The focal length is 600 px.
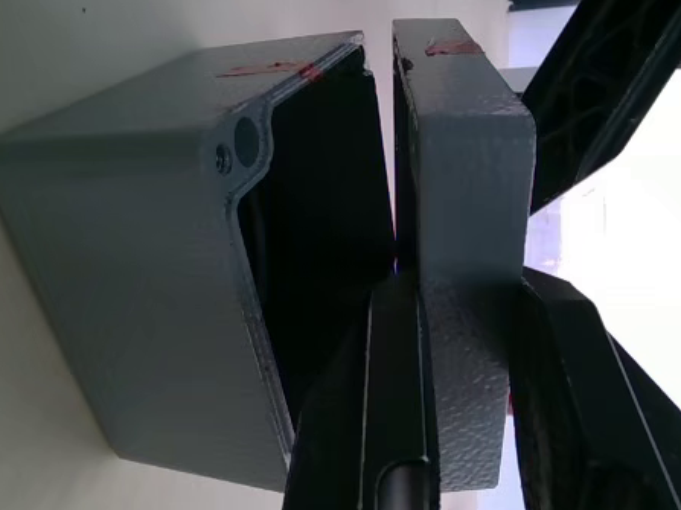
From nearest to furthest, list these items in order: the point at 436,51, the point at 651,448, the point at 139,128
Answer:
the point at 651,448 < the point at 139,128 < the point at 436,51

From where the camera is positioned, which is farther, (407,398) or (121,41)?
(121,41)

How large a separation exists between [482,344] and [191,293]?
0.045 m

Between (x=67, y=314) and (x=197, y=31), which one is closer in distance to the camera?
(x=67, y=314)

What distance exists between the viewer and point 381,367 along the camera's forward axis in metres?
0.071

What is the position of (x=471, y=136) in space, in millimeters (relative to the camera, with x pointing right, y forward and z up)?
(17, 78, 16)

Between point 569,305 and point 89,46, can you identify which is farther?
point 89,46

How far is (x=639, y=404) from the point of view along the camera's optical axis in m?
0.064

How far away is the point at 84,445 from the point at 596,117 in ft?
0.404

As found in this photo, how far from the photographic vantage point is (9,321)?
9.4 cm

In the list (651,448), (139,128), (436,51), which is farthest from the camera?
(436,51)

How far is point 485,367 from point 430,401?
0.031 m

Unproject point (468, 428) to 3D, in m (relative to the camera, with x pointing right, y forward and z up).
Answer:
(0.022, 0.101, -0.030)

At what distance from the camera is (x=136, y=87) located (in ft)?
0.354

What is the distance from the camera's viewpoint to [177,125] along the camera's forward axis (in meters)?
0.081

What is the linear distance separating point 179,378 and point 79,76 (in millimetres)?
55

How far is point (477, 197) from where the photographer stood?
0.081 metres

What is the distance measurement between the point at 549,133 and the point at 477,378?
0.065 m

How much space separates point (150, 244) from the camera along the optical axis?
87 mm

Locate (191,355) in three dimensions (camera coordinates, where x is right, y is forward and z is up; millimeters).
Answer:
(-23, 95, -16)

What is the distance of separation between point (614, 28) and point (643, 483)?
105mm

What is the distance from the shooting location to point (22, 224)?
0.091 m

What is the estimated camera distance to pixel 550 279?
0.087 meters
